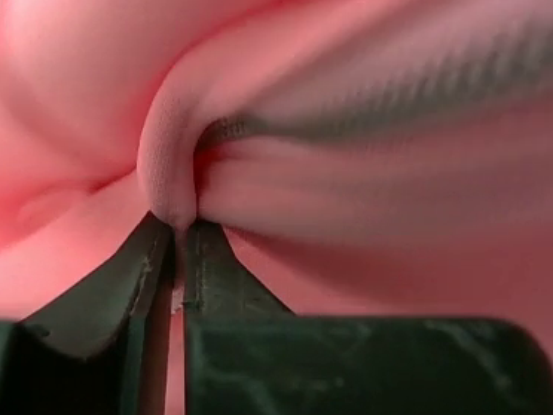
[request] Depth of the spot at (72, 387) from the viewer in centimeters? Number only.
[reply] 4.7
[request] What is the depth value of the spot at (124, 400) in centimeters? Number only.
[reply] 7.3
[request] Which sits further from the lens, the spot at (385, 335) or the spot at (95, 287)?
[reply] spot at (95, 287)
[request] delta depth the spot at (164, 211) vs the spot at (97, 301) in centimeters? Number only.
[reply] 4.3
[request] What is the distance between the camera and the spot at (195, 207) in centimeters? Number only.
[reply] 13.6
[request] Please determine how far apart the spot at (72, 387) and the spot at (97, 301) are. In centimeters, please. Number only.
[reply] 4.2
